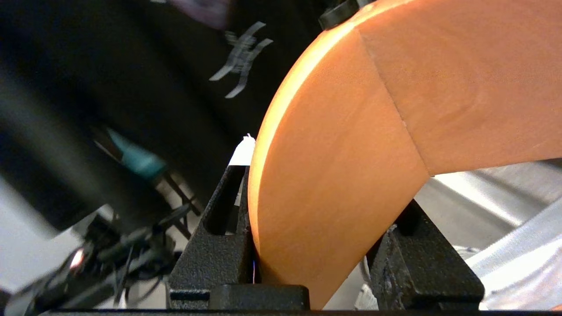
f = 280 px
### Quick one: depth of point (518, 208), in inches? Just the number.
27.3

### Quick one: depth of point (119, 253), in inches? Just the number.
23.0

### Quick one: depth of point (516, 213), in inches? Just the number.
28.0

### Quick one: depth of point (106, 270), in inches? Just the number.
23.4

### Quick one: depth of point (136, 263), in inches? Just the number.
23.2

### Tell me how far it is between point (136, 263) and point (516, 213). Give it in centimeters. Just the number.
91.4

